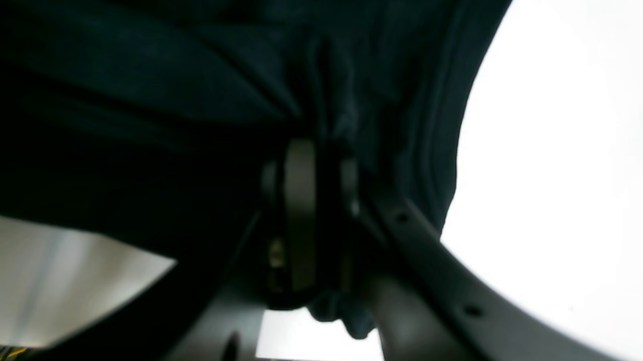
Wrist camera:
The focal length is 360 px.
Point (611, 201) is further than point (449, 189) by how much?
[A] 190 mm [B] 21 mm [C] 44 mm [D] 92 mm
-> C
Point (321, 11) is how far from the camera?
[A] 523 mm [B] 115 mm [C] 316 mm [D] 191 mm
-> B
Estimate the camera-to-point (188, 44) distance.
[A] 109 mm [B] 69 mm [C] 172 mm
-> A
